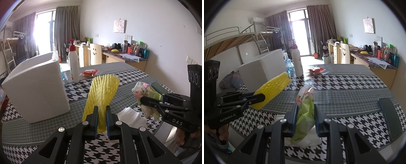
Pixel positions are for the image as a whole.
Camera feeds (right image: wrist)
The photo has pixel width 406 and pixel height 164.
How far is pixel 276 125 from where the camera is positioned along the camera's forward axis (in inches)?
2.63

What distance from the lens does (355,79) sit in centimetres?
31.1

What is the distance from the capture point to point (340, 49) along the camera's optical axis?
57.91 inches

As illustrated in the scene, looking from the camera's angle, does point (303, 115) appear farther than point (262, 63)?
No

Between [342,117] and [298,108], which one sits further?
[342,117]

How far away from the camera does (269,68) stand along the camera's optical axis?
0.844 feet

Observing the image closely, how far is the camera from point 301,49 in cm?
362.0

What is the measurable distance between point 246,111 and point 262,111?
9.1cm

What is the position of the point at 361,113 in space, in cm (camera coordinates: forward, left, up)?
(17.2, -16.4, -7.9)

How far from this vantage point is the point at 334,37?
9.399ft

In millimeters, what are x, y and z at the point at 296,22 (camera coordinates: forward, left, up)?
(2822, 426, 3116)

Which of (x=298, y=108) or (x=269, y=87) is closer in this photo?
(x=298, y=108)

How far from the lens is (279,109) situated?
0.239 m

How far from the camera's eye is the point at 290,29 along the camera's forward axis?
115.87 inches

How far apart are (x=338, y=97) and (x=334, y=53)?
1885 mm

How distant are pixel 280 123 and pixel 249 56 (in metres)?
3.212

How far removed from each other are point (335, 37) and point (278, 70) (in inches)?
145.02
